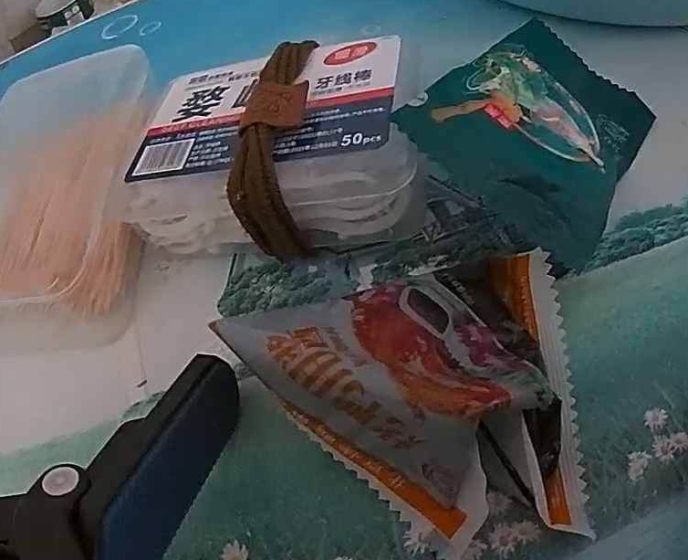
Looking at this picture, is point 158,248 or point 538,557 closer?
point 538,557

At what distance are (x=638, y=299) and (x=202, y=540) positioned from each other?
11.2 cm

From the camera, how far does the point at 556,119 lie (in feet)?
0.411

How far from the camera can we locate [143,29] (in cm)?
22.9

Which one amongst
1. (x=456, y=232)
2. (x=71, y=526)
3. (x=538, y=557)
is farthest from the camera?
(x=456, y=232)

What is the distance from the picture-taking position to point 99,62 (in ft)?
0.523

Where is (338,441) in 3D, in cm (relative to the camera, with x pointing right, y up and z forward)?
(-0.2, -2.9, 9.8)

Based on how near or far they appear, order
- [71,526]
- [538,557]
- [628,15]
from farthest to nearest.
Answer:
[628,15] > [538,557] > [71,526]

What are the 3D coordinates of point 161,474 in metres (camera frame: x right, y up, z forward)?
(-0.032, -0.033, 0.088)

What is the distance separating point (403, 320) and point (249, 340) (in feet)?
0.092

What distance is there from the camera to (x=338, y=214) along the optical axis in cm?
12.2

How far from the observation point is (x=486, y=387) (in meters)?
0.090

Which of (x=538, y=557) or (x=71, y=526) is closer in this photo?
(x=71, y=526)

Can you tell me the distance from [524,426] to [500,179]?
0.161ft

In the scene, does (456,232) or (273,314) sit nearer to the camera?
(273,314)

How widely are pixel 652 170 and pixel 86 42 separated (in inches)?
9.86

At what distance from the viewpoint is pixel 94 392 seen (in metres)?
0.132

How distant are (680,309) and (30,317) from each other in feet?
0.576

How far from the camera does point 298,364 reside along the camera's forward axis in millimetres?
97

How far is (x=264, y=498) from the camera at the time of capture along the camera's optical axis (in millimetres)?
111

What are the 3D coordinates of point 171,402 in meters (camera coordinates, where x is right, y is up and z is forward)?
(-0.032, -0.023, 0.099)

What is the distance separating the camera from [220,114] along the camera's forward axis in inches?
5.36

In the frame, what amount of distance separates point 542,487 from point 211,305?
3.46 inches
